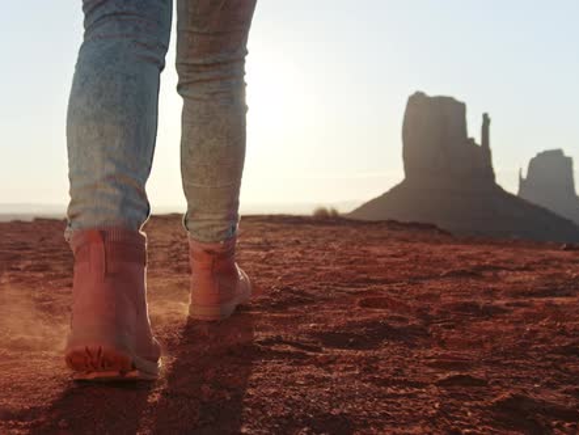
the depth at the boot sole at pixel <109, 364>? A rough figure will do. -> 962 mm.
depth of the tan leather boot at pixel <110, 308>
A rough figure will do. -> 972 mm.
